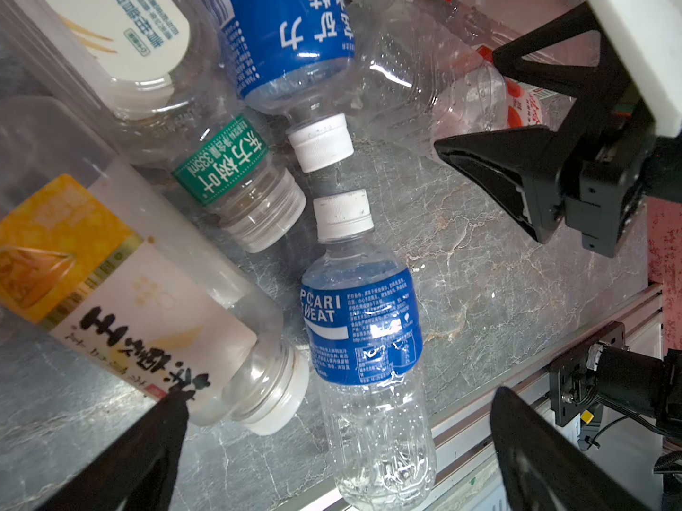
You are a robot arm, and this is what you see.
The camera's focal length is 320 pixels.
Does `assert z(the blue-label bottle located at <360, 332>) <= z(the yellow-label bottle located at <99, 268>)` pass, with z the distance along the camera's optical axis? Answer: no
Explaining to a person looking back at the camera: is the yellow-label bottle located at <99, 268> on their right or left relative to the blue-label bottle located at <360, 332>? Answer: right
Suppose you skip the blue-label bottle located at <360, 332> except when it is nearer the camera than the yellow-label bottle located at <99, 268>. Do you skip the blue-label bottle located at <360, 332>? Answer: yes
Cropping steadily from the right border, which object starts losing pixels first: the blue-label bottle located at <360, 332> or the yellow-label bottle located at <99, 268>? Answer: the blue-label bottle
